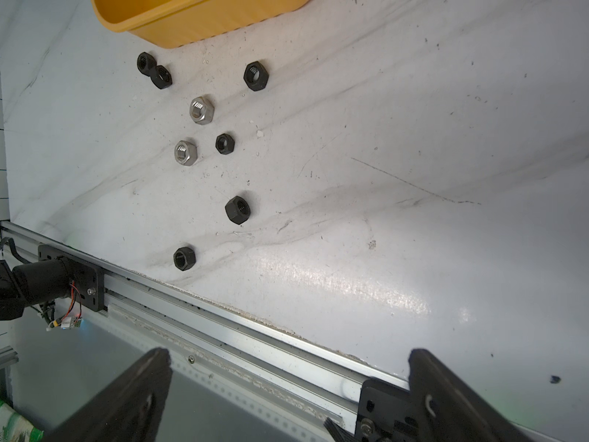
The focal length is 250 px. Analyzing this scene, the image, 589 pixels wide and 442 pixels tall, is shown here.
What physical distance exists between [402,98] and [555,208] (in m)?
0.121

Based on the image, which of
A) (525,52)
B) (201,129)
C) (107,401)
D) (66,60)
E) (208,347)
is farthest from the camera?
(66,60)

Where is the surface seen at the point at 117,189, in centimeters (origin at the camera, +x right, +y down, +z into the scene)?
(-25.9, -4.3, 35.5)

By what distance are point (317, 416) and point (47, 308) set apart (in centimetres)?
54.5

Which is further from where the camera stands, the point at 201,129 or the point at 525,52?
the point at 201,129

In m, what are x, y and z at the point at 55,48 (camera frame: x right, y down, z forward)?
(-0.390, -0.262, 0.393)

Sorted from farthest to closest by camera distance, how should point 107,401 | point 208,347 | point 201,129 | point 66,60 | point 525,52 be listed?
point 66,60 > point 208,347 > point 201,129 > point 525,52 > point 107,401

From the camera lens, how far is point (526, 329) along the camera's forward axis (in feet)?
0.570

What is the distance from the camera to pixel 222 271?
11.25 inches

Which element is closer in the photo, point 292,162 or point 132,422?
point 132,422

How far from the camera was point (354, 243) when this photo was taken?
218 mm

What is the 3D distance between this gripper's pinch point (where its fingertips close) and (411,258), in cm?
14.3

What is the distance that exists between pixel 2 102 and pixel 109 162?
15.18 inches

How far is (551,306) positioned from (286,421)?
254mm

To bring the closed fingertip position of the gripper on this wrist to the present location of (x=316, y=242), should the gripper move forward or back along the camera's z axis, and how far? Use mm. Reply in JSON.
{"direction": "forward", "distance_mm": 138}

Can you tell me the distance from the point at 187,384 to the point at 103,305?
200mm

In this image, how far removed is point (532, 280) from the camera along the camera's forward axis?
6.69 inches

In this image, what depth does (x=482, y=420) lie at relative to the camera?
2.46 inches

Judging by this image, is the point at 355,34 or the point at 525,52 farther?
the point at 355,34

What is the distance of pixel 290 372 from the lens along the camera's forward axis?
0.260 metres

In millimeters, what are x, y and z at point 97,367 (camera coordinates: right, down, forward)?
(-344, 238, 423)

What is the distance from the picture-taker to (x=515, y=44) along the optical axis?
16.2cm

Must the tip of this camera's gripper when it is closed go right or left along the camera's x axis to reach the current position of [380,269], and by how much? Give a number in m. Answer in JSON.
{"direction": "right", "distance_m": 0.074}

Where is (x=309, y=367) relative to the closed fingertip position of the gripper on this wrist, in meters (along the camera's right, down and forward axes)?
(0.016, 0.087, 0.155)

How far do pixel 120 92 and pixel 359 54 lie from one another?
12.69 inches

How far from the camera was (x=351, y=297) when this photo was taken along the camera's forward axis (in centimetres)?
22.4

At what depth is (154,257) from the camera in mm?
333
